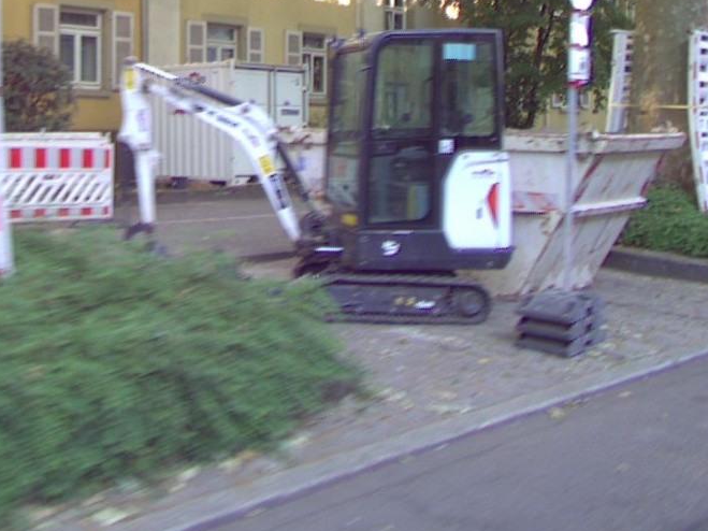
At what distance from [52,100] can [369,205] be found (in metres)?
9.98

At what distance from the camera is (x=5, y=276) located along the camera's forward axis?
226 inches

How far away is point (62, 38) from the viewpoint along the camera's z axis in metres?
20.6

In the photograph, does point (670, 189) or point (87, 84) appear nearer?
point (670, 189)

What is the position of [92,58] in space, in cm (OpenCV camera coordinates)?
(-528, -405, 2123)

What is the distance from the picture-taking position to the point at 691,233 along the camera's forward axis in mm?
12874

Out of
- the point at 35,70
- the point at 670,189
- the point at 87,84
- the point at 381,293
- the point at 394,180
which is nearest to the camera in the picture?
the point at 381,293

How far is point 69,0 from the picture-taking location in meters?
20.0

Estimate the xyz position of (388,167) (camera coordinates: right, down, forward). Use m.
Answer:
(0.27, -0.81, 9.44)

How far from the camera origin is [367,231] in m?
8.76

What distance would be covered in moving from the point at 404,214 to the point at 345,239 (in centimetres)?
54

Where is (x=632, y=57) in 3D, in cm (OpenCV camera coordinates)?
(339, -253, 1432)

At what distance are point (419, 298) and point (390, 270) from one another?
0.44 metres

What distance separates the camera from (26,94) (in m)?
16.8

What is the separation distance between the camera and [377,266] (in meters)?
9.16

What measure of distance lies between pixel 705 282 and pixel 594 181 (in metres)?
2.30

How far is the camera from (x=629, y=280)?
38.0ft

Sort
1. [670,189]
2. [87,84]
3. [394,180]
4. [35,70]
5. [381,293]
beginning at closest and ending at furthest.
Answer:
1. [381,293]
2. [394,180]
3. [670,189]
4. [35,70]
5. [87,84]

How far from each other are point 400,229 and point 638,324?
1.92 meters

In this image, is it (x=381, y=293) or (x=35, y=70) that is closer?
(x=381, y=293)

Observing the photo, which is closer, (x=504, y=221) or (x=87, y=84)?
(x=504, y=221)

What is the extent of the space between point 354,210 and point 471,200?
3.01 feet

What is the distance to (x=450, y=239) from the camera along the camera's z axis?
8.97 meters
